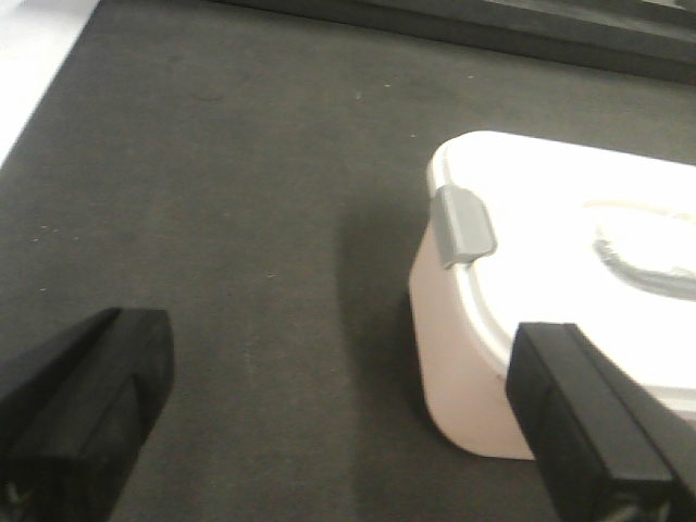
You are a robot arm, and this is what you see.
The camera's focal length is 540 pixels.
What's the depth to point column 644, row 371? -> About 283 mm.
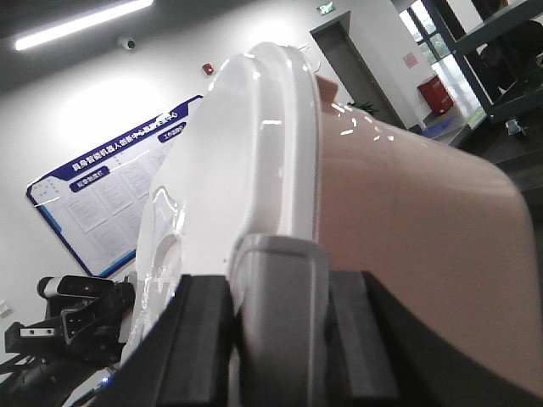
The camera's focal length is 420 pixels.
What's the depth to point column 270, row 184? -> About 131 mm.
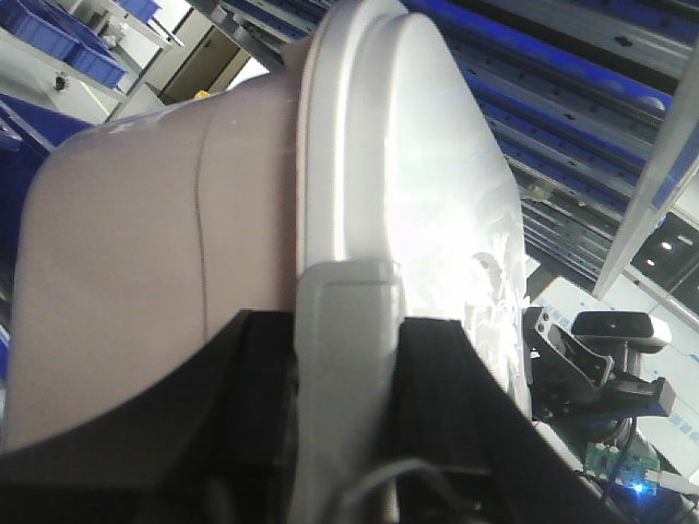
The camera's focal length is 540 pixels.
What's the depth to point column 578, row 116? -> About 502 mm.
